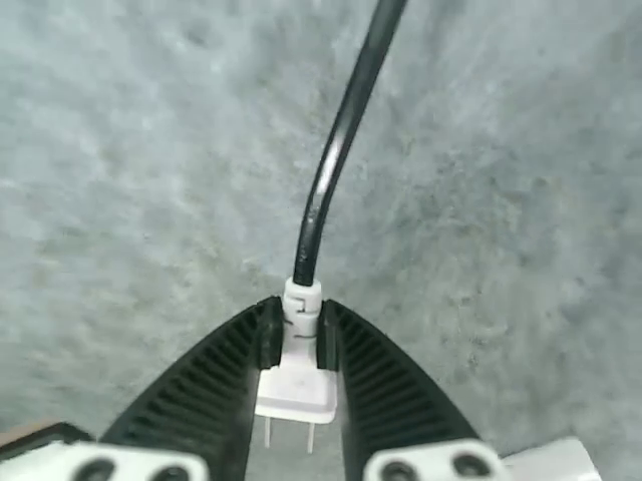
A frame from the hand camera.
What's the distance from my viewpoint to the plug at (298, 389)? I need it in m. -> 0.131
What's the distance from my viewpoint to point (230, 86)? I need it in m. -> 0.140
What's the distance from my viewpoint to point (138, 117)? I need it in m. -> 0.144
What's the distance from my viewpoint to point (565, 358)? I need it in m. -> 0.185
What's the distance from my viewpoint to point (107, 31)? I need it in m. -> 0.133
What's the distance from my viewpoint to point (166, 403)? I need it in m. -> 0.087
